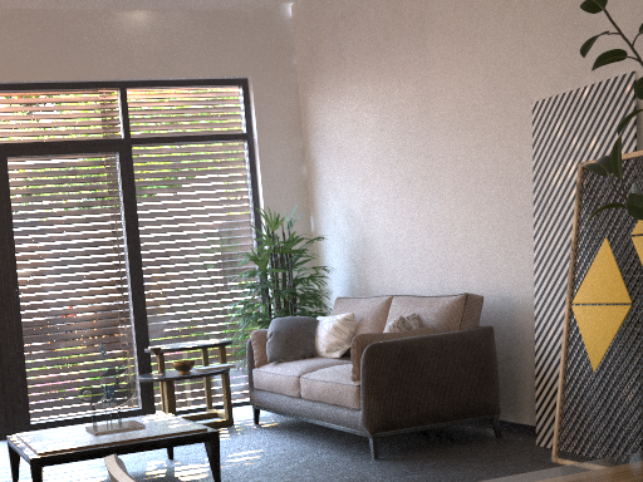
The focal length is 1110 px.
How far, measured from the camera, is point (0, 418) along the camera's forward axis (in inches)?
356

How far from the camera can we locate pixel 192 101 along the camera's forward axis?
9880 millimetres

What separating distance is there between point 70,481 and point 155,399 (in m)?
2.83

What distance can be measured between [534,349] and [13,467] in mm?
3297

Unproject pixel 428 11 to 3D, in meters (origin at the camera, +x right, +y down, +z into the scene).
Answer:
(0.74, -1.59, 7.73)

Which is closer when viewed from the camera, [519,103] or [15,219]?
[519,103]

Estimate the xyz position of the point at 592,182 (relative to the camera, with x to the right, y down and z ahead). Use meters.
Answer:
(1.47, -0.32, 6.02)

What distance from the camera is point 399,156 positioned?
8.31m

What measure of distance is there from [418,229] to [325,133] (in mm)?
1821

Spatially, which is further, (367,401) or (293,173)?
(293,173)

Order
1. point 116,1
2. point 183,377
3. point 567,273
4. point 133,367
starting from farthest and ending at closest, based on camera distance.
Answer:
point 133,367, point 116,1, point 183,377, point 567,273

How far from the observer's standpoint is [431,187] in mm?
7887

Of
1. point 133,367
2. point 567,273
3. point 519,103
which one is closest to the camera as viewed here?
point 567,273

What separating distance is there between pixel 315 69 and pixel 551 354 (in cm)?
417

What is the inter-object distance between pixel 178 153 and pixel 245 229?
0.90 metres

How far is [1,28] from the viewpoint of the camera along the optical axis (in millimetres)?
9123

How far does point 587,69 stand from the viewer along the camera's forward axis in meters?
6.11

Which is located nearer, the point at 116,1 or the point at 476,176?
the point at 476,176

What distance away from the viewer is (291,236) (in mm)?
9122

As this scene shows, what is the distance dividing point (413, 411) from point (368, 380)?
1.10ft

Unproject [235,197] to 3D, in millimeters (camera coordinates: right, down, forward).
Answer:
(-771, -388, 9979)

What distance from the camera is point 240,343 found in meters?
9.92

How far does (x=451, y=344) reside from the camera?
672 centimetres
